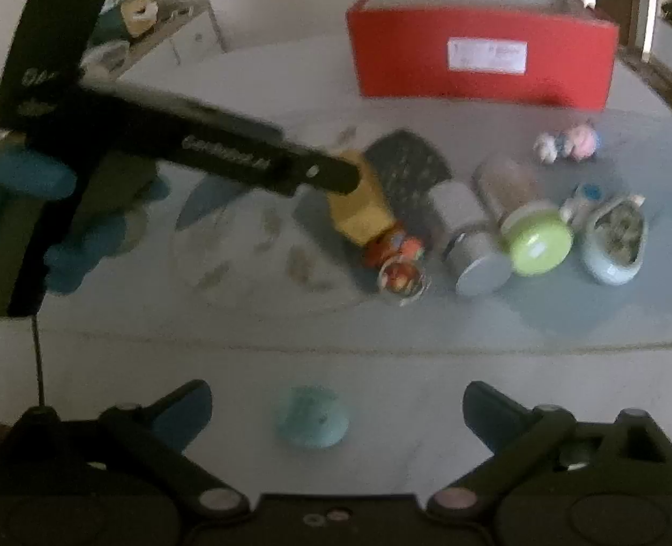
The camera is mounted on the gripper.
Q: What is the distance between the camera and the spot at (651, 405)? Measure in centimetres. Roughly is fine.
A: Approx. 17 centimetres.
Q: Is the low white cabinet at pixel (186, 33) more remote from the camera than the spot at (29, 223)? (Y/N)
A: Y.
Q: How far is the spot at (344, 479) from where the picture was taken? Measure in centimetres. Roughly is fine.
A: Approx. 18 centimetres.
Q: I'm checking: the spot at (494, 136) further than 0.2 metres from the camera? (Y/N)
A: Y.
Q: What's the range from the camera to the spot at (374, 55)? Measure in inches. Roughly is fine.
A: Approx. 15 inches.
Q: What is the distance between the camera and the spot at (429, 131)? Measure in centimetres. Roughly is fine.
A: Approx. 36 centimetres.
